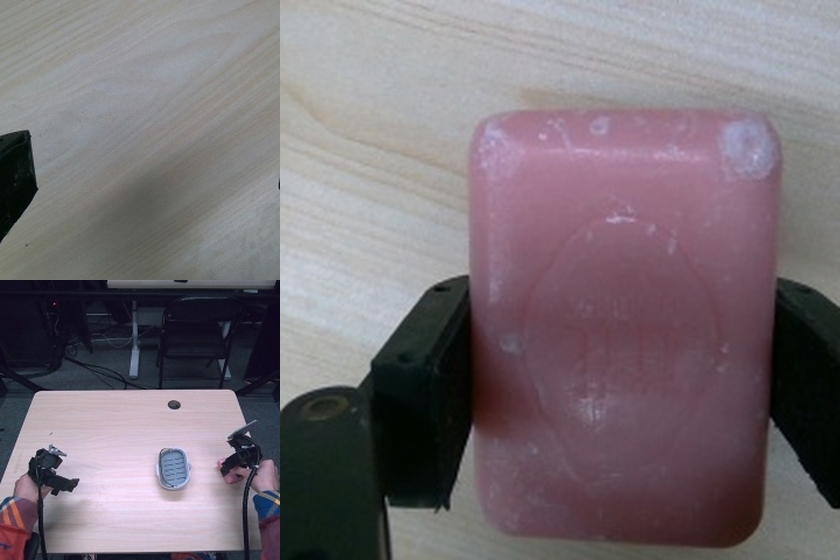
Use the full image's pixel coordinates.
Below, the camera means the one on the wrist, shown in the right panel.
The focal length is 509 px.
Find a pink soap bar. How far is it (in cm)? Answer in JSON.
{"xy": [624, 325], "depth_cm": 7.4}
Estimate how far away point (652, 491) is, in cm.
7.8
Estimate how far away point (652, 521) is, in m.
0.079
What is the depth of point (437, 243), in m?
0.125
